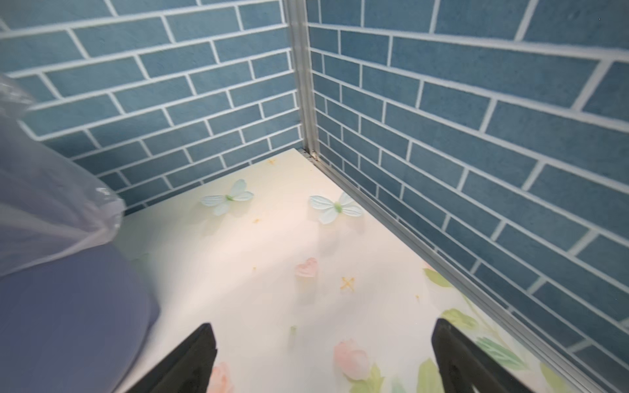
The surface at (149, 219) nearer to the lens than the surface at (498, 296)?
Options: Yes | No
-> No
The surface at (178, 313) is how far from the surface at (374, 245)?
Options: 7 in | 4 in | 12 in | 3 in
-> 12 in
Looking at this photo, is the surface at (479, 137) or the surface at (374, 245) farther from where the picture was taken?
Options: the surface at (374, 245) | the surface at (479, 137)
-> the surface at (374, 245)
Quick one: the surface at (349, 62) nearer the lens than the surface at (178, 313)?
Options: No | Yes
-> No
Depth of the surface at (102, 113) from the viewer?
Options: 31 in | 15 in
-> 15 in
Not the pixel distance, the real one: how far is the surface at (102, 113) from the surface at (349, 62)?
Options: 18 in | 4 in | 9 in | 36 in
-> 18 in
